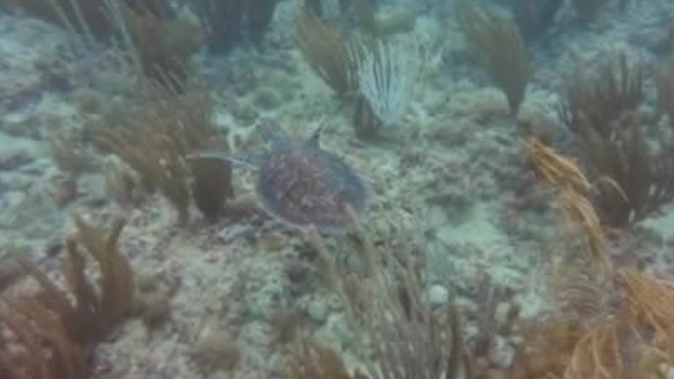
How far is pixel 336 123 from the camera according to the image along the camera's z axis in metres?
4.87

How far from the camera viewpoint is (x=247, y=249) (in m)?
3.52

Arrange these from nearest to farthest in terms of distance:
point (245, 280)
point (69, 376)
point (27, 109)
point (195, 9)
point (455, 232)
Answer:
1. point (69, 376)
2. point (245, 280)
3. point (455, 232)
4. point (27, 109)
5. point (195, 9)

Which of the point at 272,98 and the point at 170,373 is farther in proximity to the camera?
the point at 272,98

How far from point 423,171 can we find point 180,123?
1.66 metres

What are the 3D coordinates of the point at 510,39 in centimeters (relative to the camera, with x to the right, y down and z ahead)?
(141, -121, 500)

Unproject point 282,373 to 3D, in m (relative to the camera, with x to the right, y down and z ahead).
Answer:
(-0.25, 0.84, 2.77)

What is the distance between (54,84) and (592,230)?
422 centimetres

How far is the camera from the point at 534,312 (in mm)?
3275

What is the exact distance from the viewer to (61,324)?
2.67m

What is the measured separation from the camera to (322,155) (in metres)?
3.50

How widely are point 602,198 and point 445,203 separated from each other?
0.98 metres

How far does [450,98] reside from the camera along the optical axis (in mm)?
5211

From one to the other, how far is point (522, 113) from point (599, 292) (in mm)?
2346

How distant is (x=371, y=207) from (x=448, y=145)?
1.14m

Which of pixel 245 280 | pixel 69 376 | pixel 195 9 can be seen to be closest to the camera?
pixel 69 376

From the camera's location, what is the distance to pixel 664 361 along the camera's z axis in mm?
2397

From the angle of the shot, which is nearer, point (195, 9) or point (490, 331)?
point (490, 331)

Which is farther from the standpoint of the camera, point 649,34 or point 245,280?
point 649,34

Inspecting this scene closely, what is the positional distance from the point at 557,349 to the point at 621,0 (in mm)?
5745

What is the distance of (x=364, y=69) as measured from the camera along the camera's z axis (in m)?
4.74

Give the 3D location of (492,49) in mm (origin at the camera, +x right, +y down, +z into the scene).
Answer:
(1277, -1145, 5065)

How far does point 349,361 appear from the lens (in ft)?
9.86
